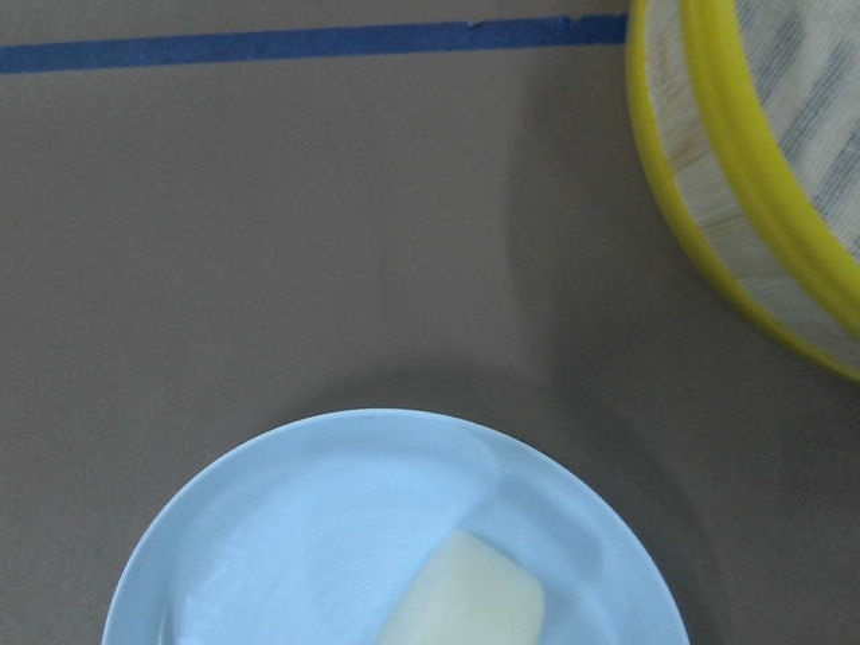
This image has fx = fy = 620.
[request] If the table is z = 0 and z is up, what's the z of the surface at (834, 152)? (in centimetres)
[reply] About 2.4 centimeters
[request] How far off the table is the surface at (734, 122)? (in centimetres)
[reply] About 5.8 centimeters
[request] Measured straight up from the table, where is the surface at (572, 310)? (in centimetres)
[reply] About 0.0 centimeters
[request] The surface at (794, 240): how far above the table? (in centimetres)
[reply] About 5.8 centimeters
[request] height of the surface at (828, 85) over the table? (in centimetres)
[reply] About 2.4 centimeters
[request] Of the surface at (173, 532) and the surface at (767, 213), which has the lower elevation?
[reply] The surface at (173, 532)
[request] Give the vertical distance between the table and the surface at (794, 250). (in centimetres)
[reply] About 5.6 centimeters
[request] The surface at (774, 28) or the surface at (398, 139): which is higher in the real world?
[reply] The surface at (774, 28)
